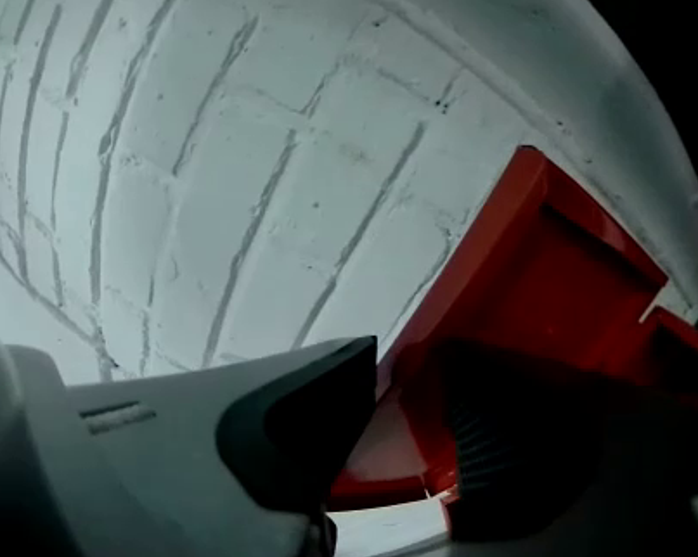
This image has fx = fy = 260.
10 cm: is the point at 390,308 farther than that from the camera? yes
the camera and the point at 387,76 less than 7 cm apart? no
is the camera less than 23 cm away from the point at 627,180 yes
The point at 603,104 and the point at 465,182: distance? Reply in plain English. About 9.9 cm, straight-line.
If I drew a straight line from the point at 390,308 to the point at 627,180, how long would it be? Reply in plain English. Looks like 19.5 cm.
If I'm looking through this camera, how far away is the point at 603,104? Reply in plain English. The point at 603,104 sits about 8.0 cm away.
